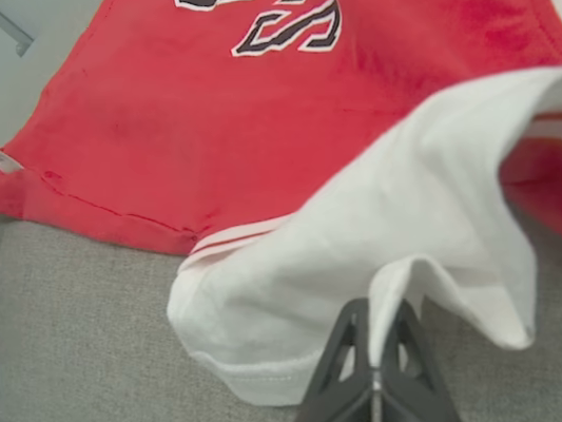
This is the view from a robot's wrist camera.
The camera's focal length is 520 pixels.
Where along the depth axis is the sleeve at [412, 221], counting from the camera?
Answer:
approx. 95 mm
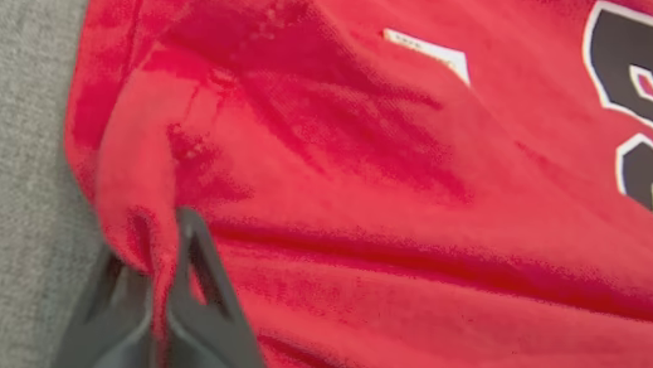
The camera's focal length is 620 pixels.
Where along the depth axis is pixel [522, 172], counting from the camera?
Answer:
approx. 172 mm
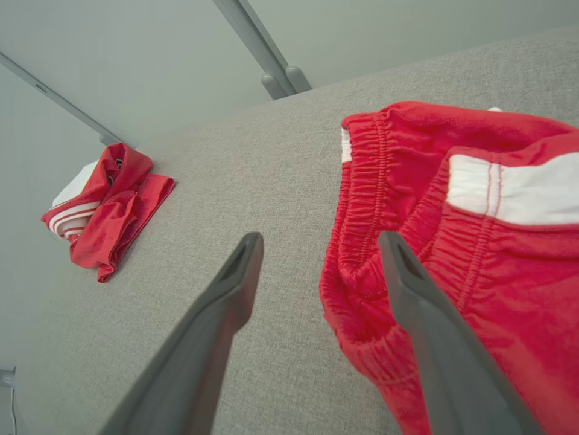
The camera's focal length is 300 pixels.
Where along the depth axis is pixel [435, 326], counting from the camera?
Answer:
approx. 68 mm
